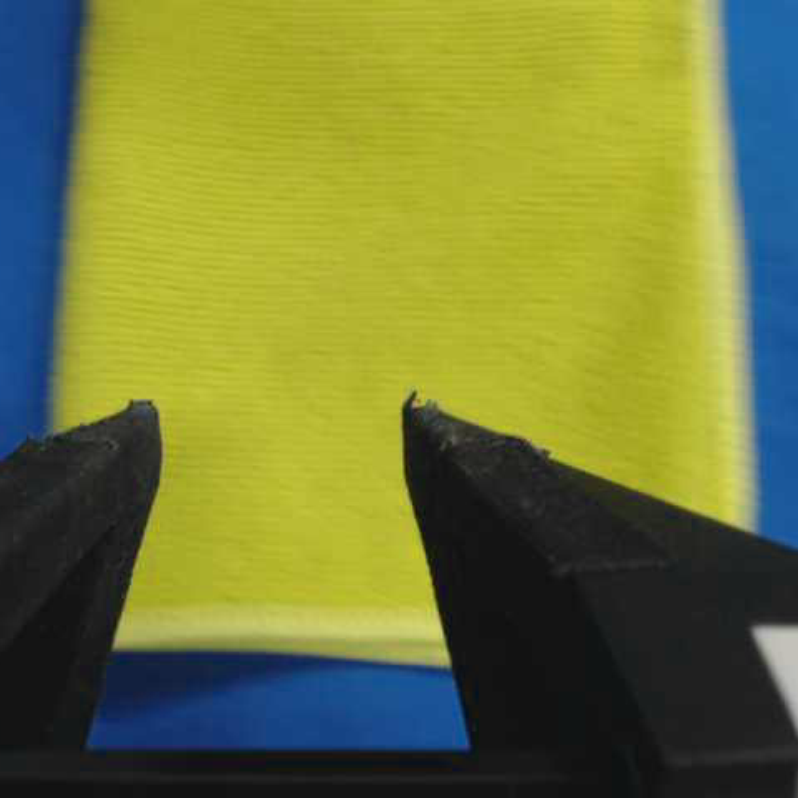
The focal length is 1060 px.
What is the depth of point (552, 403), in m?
0.217
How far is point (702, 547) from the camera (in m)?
0.098
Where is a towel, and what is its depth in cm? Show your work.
Position in the image: (409, 250)
Opposite edges: (57, 332), (743, 332)
Size in pixels = 743 - 57 = 686 px
Physical size ≈ 14.5 cm
Distance = focal length × physical size / size in pixels = 1060 × 14.5 / 686 = 22.4 cm
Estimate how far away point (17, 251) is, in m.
0.234
